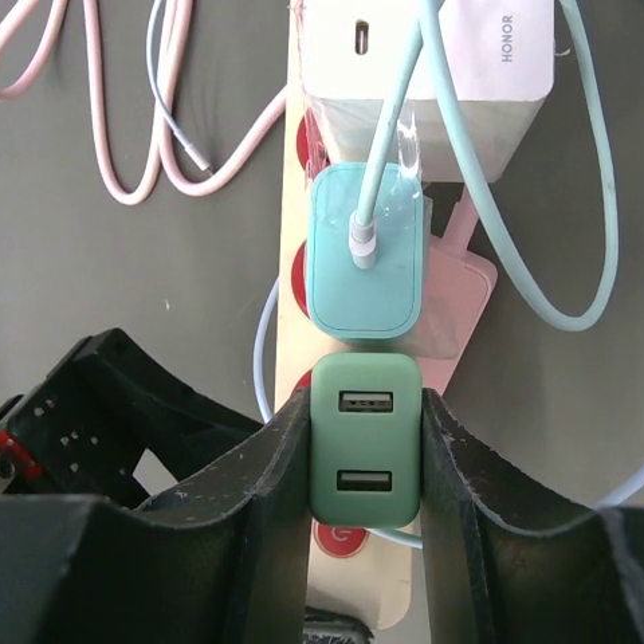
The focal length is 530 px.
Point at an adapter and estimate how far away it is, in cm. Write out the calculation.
Position in the image: (365, 395)
Edge pixels: (365, 353), (365, 526)
Size in pixels = 526 - 353 = 173 px
Real size ≈ 4.0 cm
Distance from the camera = focal length * real size / size in pixels = 530 * 4.0 / 173 = 12.3 cm
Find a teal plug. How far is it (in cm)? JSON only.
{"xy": [357, 302], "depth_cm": 12.4}
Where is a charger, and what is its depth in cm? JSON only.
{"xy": [499, 40], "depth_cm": 11.2}
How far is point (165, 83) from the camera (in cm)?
29.5
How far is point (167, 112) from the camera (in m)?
0.299
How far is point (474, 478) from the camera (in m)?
0.084
